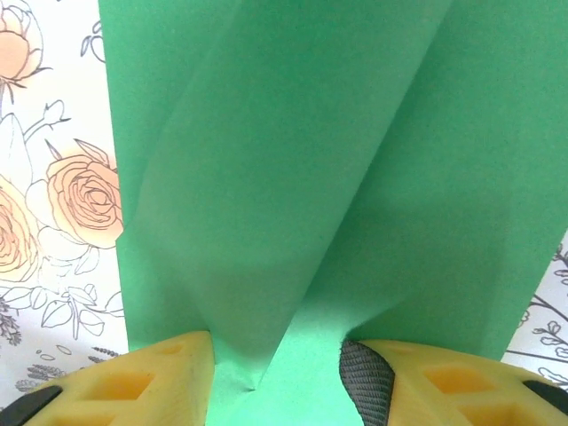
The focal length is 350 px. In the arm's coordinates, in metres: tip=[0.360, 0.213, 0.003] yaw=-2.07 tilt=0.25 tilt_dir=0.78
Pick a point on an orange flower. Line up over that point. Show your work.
Orange flower: pixel (19, 225)
Going straight down, the gripper lands at: (291, 344)
Error right in the picture ≈ -0.079 m
Error up in the picture ≈ 0.030 m
Picture right, in the arm's axes = (cos(yaw), sin(yaw)) = (cos(-2.07), sin(-2.07)) = (-0.479, -0.878)
Picture up, in the arm's axes = (-sin(yaw), cos(yaw)) = (0.878, -0.479)
Move = error right · picture right + error up · picture up = -0.079 · (-0.479, -0.878) + 0.030 · (0.878, -0.479) = (0.064, 0.055) m
New position = tip + move = (0.360, 0.213) + (0.064, 0.055) = (0.424, 0.268) m
Distance to move = √(0.064² + 0.055²) = 0.084 m
Lined up already (within 0.02 m)? 0.084 ≥ 0.02, so no
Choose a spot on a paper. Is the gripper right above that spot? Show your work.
Paper: pixel (62, 317)
Going straight down, the gripper lands at: (291, 344)
Error right in the picture ≈ -0.074 m
Error up in the picture ≈ -0.002 m
Picture right, in the arm's axes = (cos(yaw), sin(yaw)) = (cos(-2.07), sin(-2.07)) = (-0.479, -0.878)
Picture up, in the arm's axes = (-sin(yaw), cos(yaw)) = (0.878, -0.479)
Move = error right · picture right + error up · picture up = -0.074 · (-0.479, -0.878) + (-0.002) · (0.878, -0.479) = (0.034, 0.066) m
New position = tip + move = (0.360, 0.213) + (0.034, 0.066) = (0.394, 0.279) m
Distance to move = √(0.034² + 0.066²) = 0.074 m
Lined up (within 0.02 m)? 0.074 ≥ 0.02, so no
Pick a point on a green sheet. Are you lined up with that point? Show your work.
Green sheet: pixel (340, 166)
Going straight down, the gripper lands at: (291, 344)
Error right in the picture ≈ 0.012 m
Error up in the picture ≈ 0.051 m
Picture right, in the arm's axes = (cos(yaw), sin(yaw)) = (cos(-2.07), sin(-2.07)) = (-0.479, -0.878)
Picture up, in the arm's axes = (-sin(yaw), cos(yaw)) = (0.878, -0.479)
Move = error right · picture right + error up · picture up = 0.012 · (-0.479, -0.878) + 0.051 · (0.878, -0.479) = (0.039, -0.035) m
New position = tip + move = (0.360, 0.213) + (0.039, -0.035) = (0.399, 0.178) m
Distance to move = √(0.039² + (-0.035)²) = 0.052 m
Lined up (within 0.02 m)? 0.052 ≥ 0.02, so no
